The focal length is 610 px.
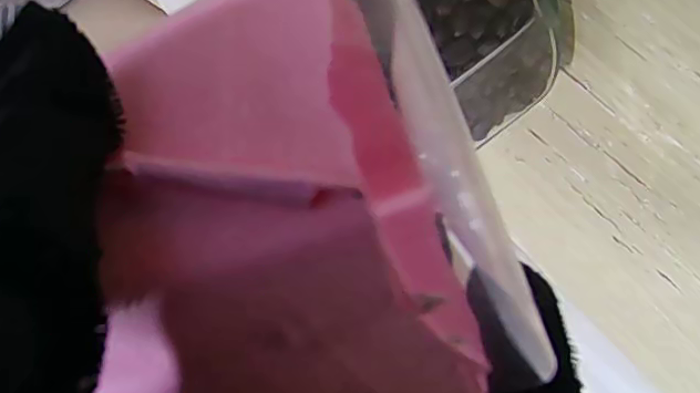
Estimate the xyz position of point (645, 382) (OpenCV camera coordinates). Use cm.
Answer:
(22.7, 14.7, 52.9)

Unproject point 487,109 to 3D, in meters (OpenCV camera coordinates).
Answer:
(0.048, -0.032, 0.235)

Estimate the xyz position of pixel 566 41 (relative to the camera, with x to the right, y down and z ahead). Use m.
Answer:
(0.075, -0.055, 0.239)

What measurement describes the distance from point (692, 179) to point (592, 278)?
0.214 m

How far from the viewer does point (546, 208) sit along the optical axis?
420mm

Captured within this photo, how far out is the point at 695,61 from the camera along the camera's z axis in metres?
0.204

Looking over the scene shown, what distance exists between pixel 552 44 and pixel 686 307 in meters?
0.187

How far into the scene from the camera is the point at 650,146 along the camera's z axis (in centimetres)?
25.9

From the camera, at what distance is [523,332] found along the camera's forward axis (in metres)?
0.106

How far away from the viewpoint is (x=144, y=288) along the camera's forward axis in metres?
0.076

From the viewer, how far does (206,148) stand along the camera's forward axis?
80 mm

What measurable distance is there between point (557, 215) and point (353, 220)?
357mm

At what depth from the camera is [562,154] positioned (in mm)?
335

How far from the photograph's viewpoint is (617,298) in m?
0.436

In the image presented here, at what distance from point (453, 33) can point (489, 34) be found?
1.2cm

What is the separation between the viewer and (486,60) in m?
0.217
